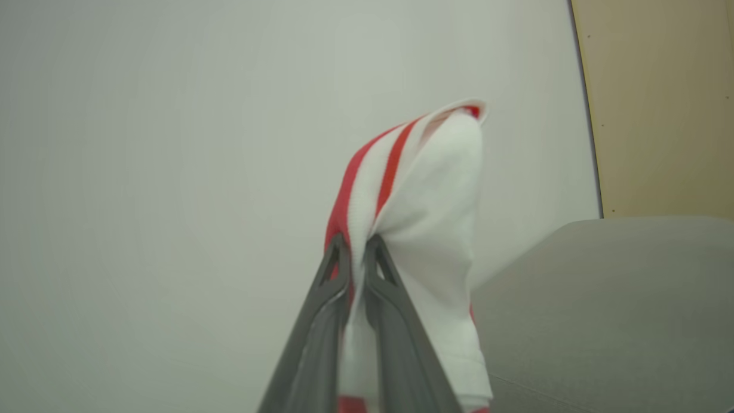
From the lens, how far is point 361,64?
0.626 metres

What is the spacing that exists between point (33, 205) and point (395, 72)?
2.202ft

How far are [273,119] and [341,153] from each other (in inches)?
5.72

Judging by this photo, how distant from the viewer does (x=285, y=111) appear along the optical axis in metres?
0.532

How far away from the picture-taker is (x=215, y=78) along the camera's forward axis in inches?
18.37

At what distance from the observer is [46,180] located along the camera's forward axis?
0.347 meters

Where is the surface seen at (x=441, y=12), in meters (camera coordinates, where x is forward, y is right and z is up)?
(0.746, 0.194, 0.505)

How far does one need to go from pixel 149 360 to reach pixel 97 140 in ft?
1.047

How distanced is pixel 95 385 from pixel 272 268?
280mm

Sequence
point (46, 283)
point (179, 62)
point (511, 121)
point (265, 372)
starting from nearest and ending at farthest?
point (46, 283) < point (179, 62) < point (265, 372) < point (511, 121)

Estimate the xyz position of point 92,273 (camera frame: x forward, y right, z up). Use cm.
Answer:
(37.3, -36.8, -9.1)

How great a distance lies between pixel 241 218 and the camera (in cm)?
48.6

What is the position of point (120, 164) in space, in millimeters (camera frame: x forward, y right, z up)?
(393, -346, 59)

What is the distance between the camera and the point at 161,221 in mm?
421

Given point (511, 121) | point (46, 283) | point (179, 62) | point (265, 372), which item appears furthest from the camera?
point (511, 121)

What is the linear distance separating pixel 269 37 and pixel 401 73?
0.311m

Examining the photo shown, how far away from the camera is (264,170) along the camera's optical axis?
1.669 feet

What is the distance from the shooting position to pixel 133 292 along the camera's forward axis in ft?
1.306

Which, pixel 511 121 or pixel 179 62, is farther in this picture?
pixel 511 121

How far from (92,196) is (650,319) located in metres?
0.884

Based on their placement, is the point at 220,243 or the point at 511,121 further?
the point at 511,121

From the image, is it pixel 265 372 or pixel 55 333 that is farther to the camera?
pixel 265 372

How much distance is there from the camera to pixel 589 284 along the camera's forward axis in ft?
2.103
